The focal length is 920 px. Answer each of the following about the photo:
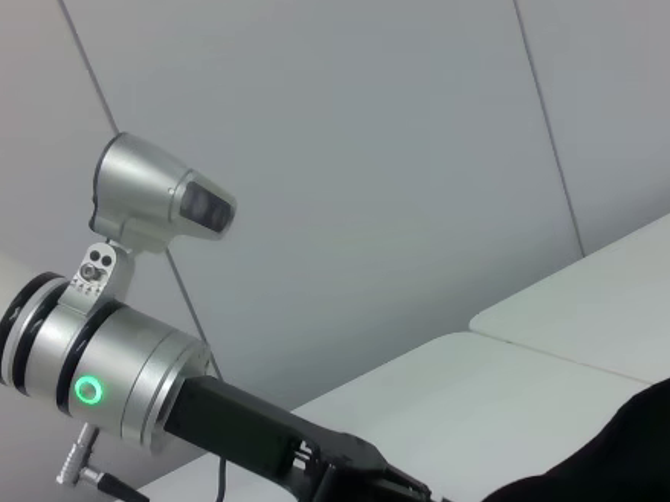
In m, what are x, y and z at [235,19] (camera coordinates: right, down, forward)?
(-0.086, -0.201, 0.817)

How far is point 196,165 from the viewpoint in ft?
2.72

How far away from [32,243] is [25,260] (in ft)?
0.05

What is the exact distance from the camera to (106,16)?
78.7cm

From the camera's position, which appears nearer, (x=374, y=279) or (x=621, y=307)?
(x=621, y=307)

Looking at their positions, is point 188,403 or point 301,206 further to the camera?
point 301,206

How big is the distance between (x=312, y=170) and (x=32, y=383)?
1.525 feet

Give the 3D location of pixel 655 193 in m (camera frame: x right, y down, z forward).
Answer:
(0.333, -0.060, 0.966)

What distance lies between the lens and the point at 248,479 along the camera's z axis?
696mm

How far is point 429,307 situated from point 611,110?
0.27 meters

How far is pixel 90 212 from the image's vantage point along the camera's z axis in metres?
0.81

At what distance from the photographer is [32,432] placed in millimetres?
812

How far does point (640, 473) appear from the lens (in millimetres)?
512

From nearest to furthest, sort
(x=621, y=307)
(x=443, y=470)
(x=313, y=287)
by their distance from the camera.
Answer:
(x=443, y=470), (x=621, y=307), (x=313, y=287)

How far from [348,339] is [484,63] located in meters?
0.29

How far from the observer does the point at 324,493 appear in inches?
16.56

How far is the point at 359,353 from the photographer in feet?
2.96

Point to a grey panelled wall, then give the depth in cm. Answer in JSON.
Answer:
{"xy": [348, 124], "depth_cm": 86.1}
